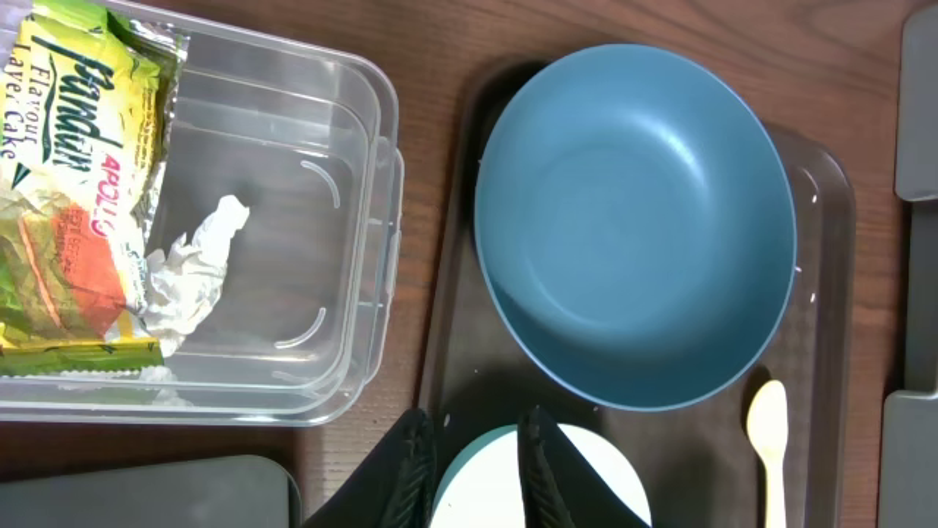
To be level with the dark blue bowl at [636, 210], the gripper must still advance 23 cm.
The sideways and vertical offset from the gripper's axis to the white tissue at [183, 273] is 13 cm to the left and 2 cm down.
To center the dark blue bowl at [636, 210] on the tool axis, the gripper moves 11 cm to the right and 3 cm down.
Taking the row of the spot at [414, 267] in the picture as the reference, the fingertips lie below it.
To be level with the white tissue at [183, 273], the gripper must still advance 11 cm.
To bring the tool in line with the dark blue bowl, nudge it right.
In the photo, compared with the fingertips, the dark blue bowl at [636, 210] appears higher.
